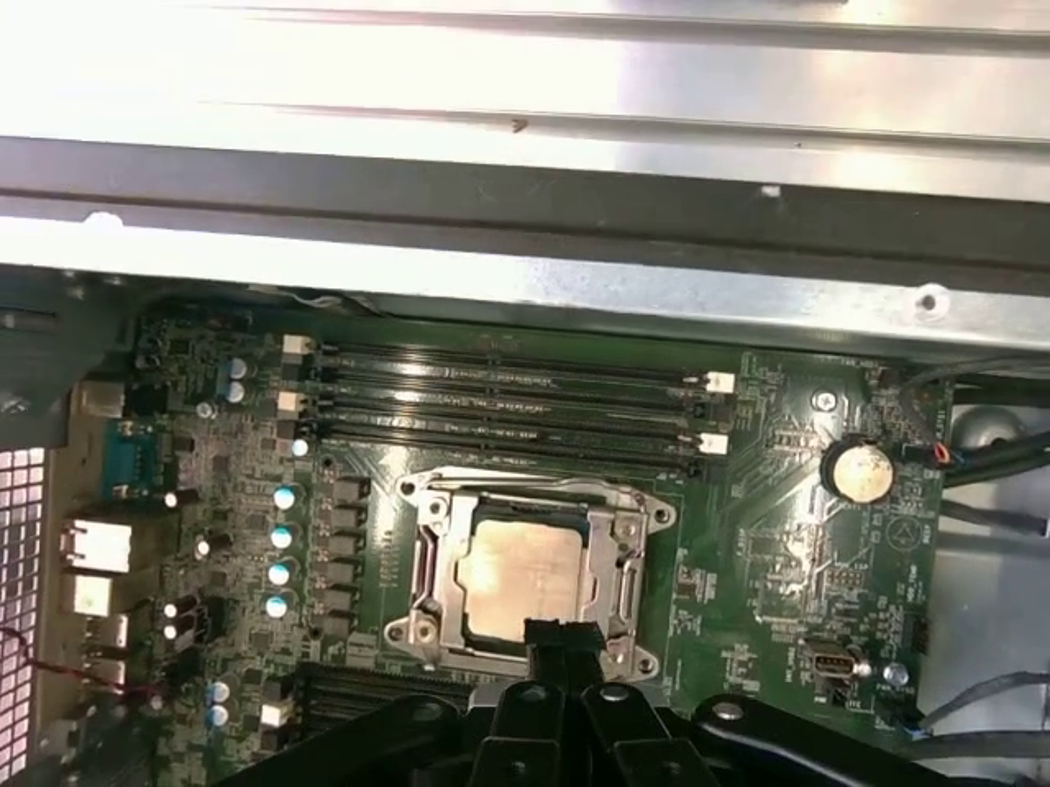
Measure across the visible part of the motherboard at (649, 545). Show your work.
Actual size ≈ 28.4 cm
Edges: (178, 545), (932, 545)
Apparent size = 932 - 178 = 754 px
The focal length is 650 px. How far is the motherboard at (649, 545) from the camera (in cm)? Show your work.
Distance = focal length * actual size / apparent size = 650 * 28.4 / 754 = 24.5 cm
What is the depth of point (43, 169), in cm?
9.5
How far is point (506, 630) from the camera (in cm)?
23.6
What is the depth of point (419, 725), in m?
0.11
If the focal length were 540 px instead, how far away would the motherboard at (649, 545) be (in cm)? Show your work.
Distance = focal length * actual size / apparent size = 540 * 28.4 / 754 = 20.3 cm
